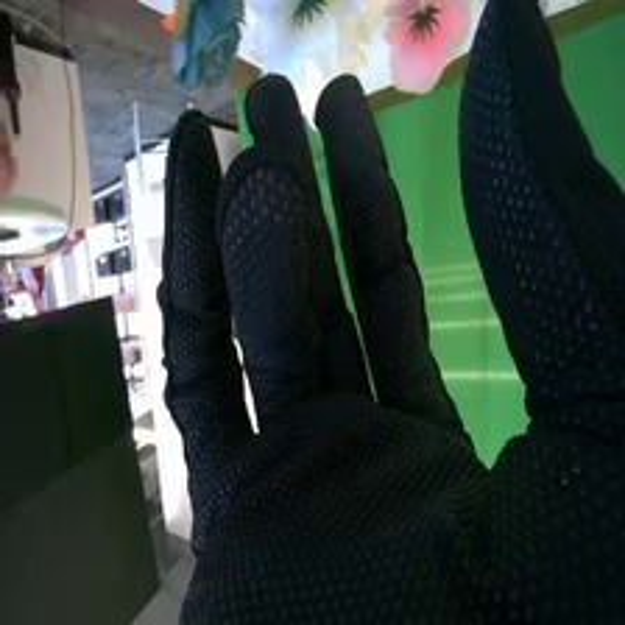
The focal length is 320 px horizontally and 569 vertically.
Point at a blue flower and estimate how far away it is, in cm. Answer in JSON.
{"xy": [210, 46], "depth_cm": 13.0}
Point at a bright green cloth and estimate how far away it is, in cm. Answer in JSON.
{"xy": [453, 299], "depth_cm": 72.0}
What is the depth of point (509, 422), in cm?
69.4
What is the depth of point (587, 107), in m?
0.565
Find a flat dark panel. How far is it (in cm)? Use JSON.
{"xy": [71, 447], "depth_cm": 53.7}
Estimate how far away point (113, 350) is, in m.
0.612
